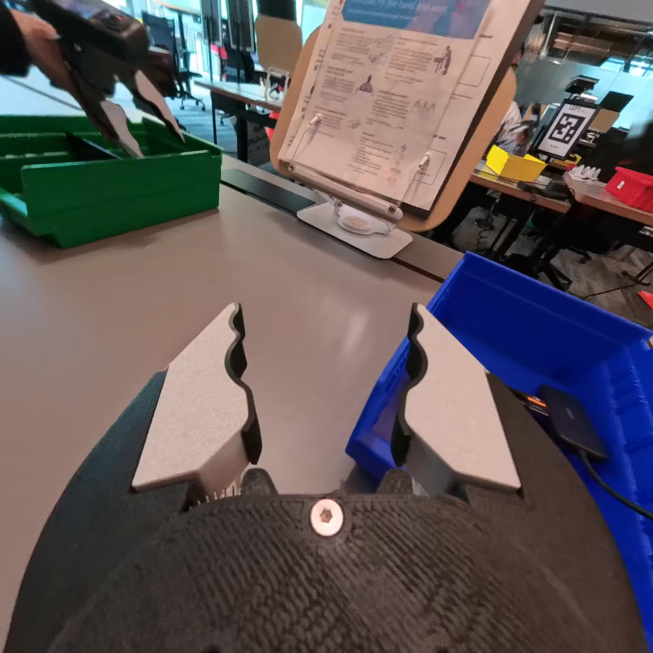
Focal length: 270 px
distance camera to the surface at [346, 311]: 387 millimeters.
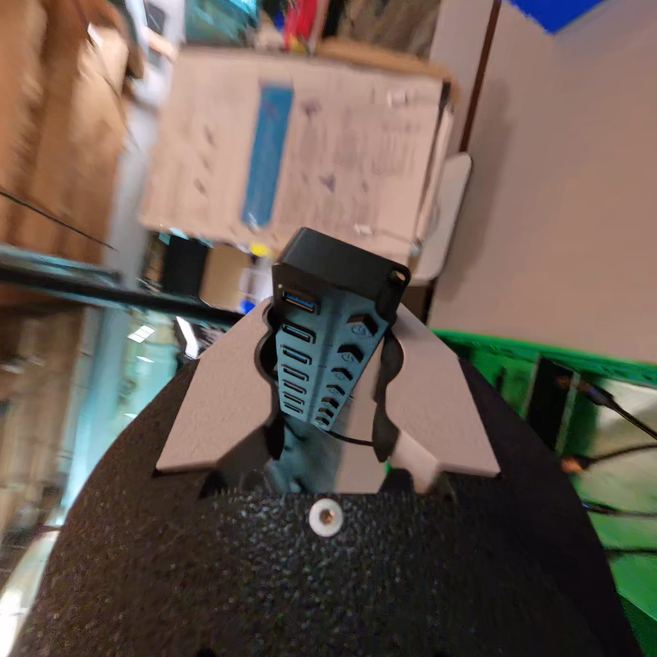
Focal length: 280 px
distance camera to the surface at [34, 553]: 4737 millimeters.
